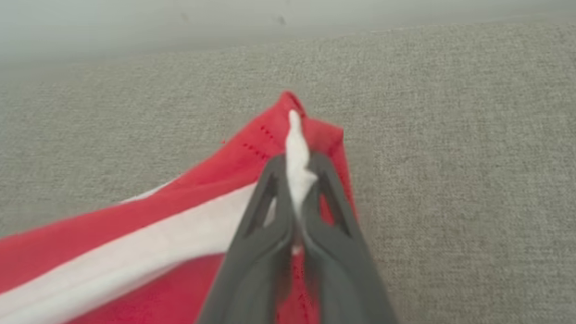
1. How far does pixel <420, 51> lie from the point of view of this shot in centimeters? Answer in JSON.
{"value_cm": 21.4}
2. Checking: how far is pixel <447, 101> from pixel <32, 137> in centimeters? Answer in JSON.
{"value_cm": 21.7}
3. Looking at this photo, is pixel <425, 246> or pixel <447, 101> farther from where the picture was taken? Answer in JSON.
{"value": "pixel <447, 101>"}
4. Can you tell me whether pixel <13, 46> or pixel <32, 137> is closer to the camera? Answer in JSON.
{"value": "pixel <32, 137>"}
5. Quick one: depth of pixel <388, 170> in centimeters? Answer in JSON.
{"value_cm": 17.5}
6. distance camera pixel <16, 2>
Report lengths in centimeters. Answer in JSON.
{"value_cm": 41.1}
